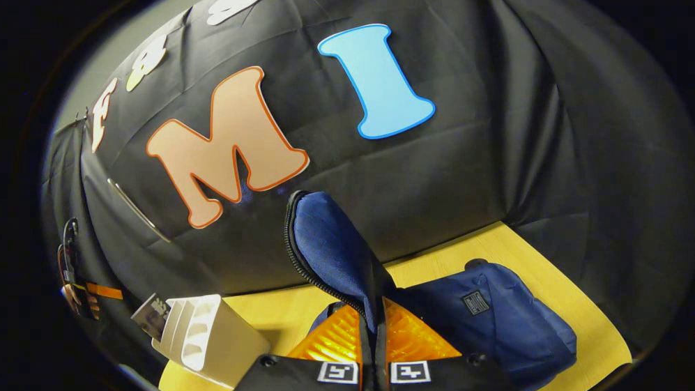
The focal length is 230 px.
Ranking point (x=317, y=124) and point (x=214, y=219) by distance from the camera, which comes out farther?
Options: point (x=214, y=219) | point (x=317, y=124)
point (x=214, y=219)
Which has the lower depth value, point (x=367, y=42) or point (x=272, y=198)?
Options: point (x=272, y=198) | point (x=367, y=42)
point (x=367, y=42)
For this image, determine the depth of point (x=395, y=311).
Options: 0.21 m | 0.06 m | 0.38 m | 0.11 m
0.11 m
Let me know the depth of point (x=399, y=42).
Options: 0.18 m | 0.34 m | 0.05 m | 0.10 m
0.34 m
